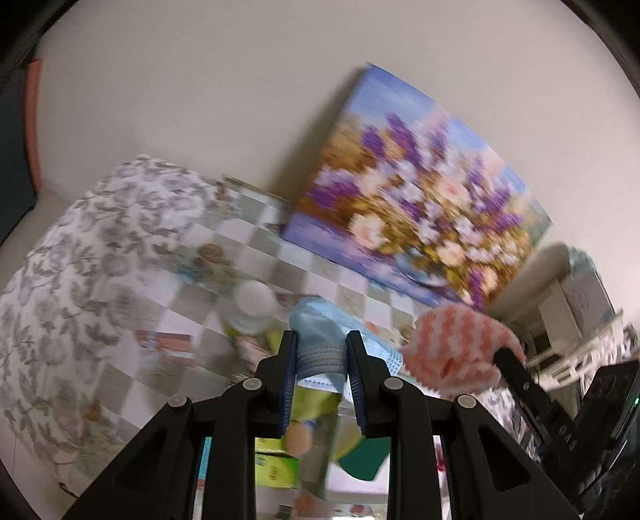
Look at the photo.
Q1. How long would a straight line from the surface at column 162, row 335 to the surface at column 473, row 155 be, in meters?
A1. Around 0.633 m.

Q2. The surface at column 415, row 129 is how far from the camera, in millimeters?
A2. About 366 mm from the camera.

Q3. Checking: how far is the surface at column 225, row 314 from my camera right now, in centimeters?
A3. Close to 36.2 cm.

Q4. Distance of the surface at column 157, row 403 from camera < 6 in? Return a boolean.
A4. False

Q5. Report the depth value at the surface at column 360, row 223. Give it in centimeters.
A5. Approximately 47.6 cm.

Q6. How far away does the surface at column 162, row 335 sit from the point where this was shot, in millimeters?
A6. Roughly 297 mm from the viewpoint.

